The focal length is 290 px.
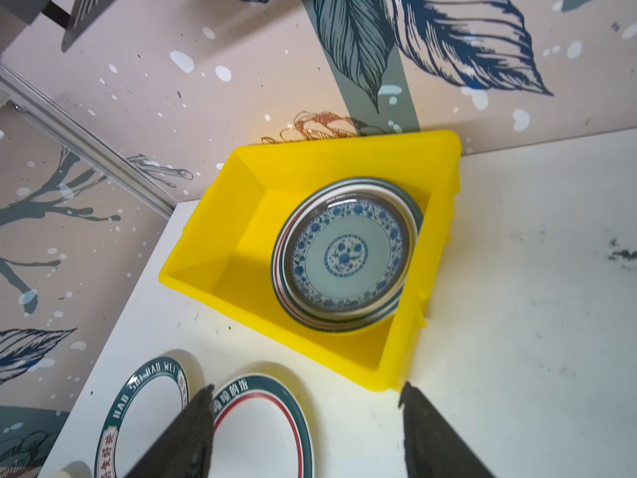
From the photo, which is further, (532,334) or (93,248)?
(93,248)

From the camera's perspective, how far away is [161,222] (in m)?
0.744

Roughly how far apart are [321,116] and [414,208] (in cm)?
19.9

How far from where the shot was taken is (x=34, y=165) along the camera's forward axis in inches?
20.99

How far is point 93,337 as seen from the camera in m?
0.611

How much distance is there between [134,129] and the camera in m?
0.549

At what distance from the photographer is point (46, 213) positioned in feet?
1.798

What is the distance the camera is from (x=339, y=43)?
13.31 inches

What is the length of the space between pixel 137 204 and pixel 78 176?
12.8 centimetres

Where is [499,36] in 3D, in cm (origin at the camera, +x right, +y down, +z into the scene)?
(18.3, -19.3, 29.7)

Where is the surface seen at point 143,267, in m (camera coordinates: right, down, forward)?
(-0.436, 0.066, 0.704)

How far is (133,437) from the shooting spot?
1.366ft

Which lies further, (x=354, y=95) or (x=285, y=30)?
(x=354, y=95)

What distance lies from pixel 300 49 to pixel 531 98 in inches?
10.85

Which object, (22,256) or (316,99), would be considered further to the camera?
(22,256)

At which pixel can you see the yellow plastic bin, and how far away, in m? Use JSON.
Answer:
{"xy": [300, 161], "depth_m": 0.434}

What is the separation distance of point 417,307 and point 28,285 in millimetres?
691

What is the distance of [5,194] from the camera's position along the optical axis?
0.501 metres
